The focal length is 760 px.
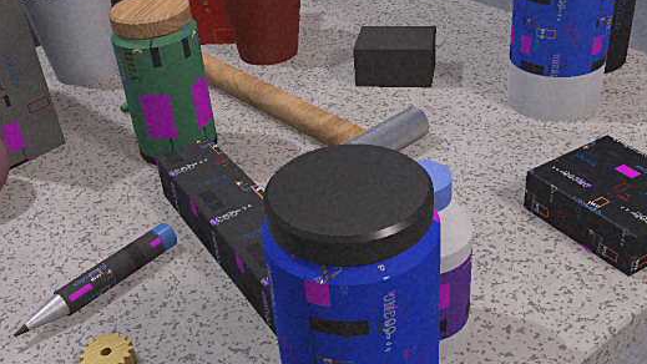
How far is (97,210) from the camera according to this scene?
0.572m

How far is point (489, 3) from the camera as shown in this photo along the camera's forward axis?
2795 mm

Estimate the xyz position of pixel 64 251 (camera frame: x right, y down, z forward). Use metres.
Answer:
(-0.185, 0.049, 0.533)

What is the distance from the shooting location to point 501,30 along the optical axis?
78.3cm

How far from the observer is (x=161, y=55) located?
0.552 metres

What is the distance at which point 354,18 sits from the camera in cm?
84.2

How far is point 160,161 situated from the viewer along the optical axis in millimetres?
553

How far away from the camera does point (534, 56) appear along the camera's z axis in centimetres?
60.5

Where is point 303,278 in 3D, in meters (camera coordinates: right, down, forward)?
(-0.008, 0.037, 0.291)

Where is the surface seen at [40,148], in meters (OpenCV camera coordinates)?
(-0.244, -0.029, 0.645)

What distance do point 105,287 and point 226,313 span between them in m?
0.083

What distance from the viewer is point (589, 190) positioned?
0.492 metres

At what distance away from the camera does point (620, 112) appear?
2.067ft
